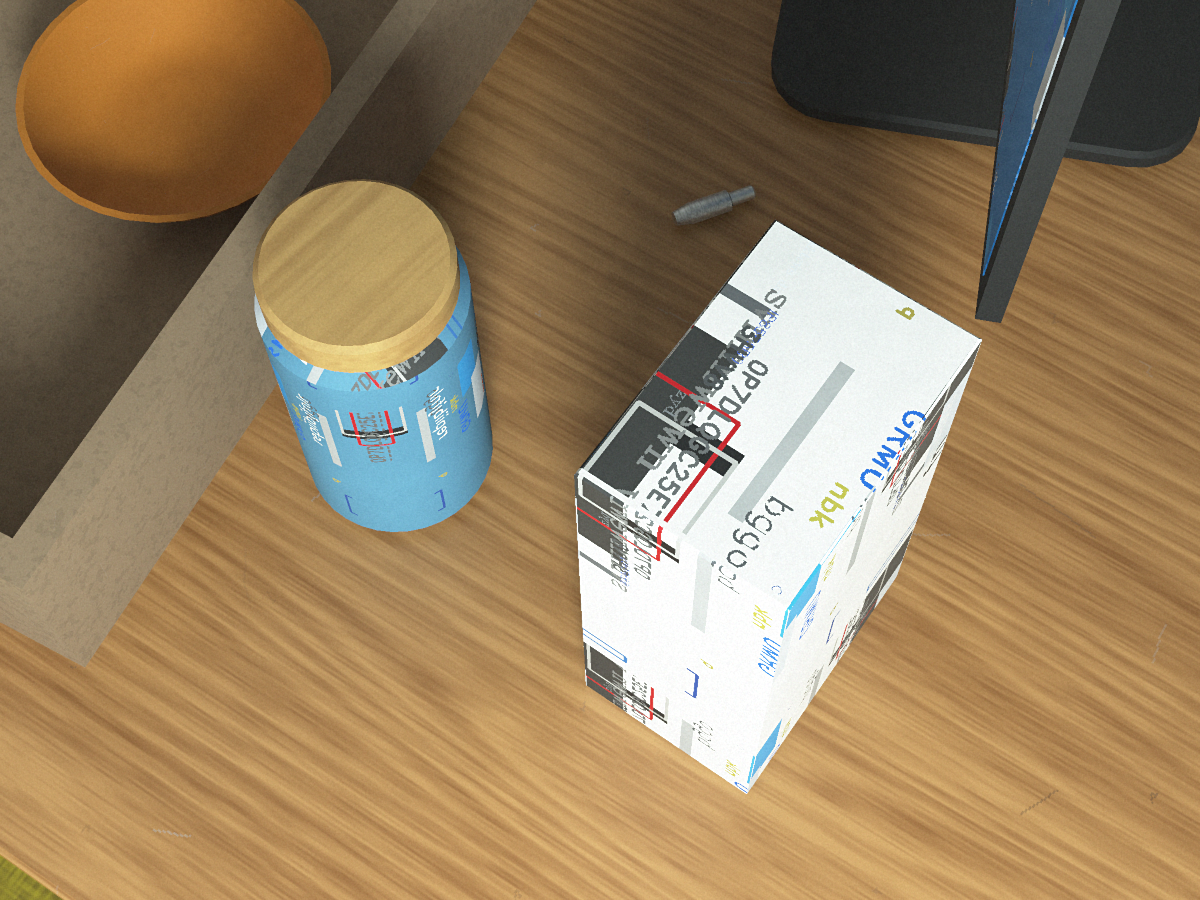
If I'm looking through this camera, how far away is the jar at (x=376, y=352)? 0.546 m
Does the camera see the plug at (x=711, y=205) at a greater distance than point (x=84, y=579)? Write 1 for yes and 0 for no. 1
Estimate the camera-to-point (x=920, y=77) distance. 0.736 m
